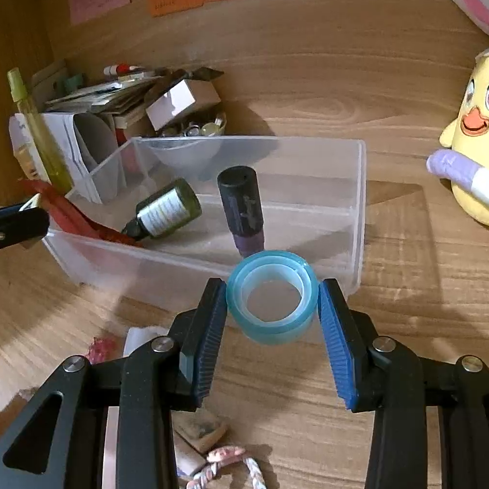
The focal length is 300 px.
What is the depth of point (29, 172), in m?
0.347
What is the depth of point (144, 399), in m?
0.052
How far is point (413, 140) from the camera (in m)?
0.348
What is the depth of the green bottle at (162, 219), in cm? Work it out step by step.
Physical size ≈ 4.2 cm
Opposite edges: (148, 196), (171, 234)
Size in the image = √((171 - 148)² + (234 - 196)²) = 44 px
Distance = focal length × physical size / size in the image = 300 × 4.2 / 44 = 28.6 cm
